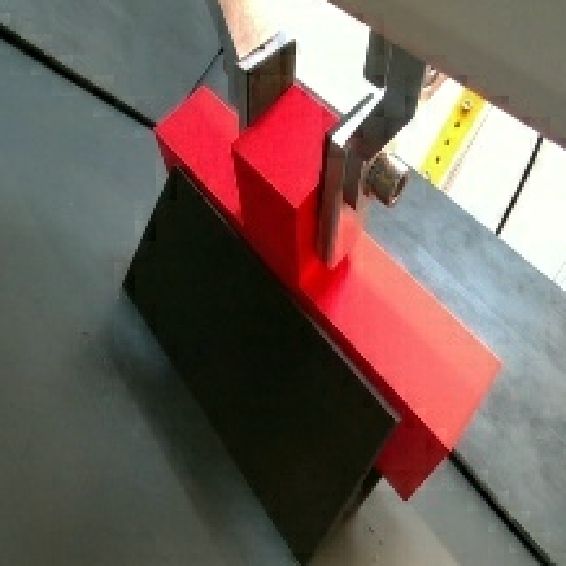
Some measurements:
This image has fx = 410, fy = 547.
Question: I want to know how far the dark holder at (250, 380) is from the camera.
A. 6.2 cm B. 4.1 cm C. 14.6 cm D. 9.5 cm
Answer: C

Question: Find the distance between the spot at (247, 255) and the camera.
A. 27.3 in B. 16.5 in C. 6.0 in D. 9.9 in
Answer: C

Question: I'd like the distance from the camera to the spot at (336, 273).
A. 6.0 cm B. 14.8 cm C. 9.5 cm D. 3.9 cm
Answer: B

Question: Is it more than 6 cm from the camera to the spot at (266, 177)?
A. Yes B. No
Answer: A

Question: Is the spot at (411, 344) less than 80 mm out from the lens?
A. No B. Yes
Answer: A

